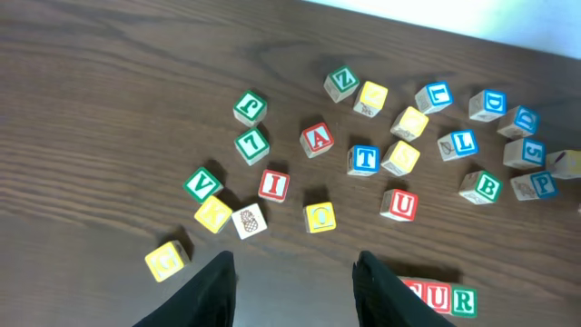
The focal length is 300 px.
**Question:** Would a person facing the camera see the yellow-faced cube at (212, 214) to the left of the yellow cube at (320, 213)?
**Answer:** no

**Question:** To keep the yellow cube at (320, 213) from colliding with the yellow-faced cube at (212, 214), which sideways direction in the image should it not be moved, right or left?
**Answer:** left

